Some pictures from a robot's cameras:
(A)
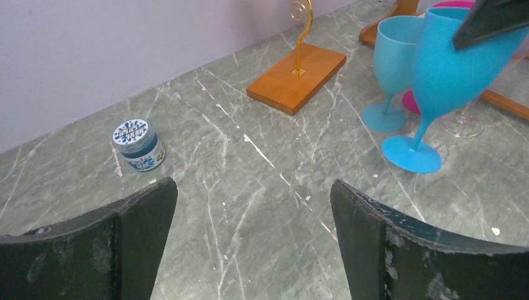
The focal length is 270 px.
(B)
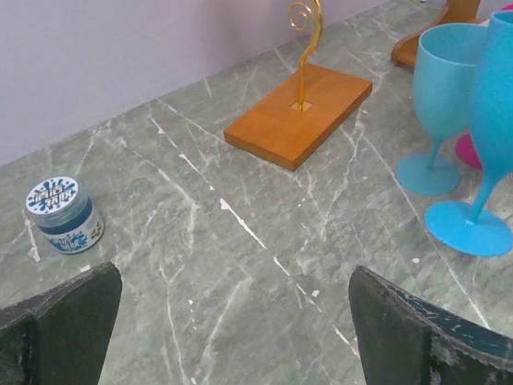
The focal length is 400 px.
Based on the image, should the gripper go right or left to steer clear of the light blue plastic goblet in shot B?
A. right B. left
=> B
